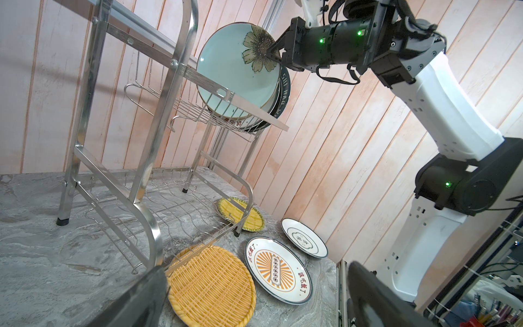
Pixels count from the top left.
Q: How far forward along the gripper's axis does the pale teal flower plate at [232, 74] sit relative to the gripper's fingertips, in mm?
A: 413 millimeters.
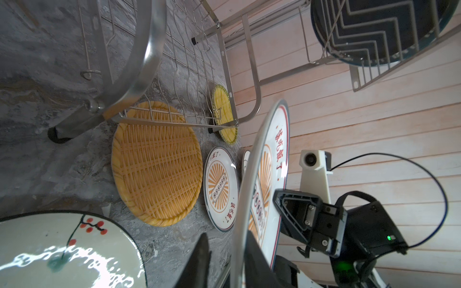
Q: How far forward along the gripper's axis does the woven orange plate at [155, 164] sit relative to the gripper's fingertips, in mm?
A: 149 millimeters.
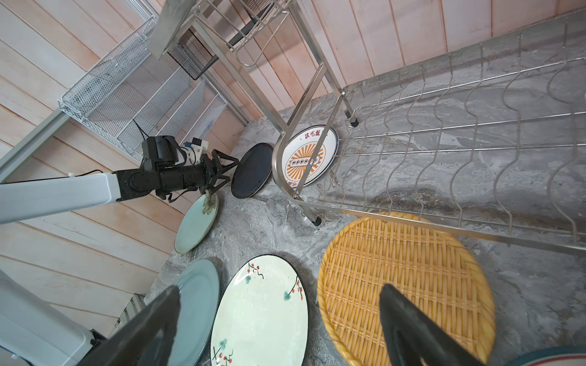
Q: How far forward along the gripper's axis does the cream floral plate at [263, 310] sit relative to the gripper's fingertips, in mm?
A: 148 millimeters.
